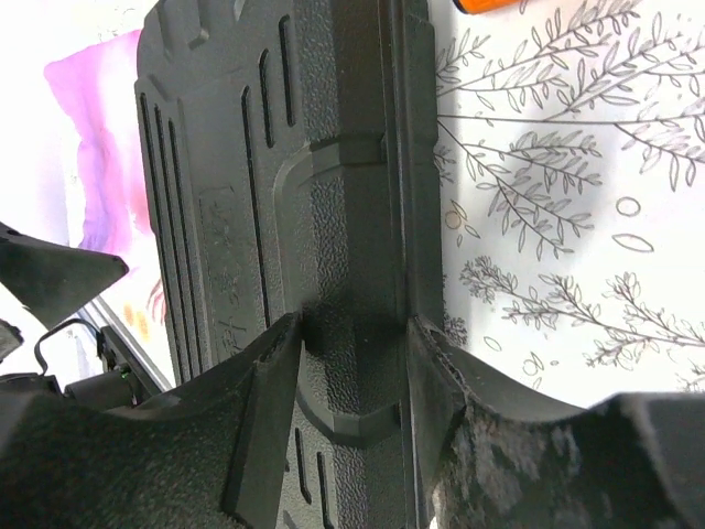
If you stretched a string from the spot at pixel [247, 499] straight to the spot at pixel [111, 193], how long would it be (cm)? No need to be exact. Roughly 34 cm
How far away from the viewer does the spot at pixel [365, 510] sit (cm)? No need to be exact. Roughly 15 cm
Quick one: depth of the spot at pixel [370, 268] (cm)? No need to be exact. Roughly 14 cm
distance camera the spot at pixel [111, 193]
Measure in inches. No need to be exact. Roughly 14 in
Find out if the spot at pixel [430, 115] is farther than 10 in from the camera No
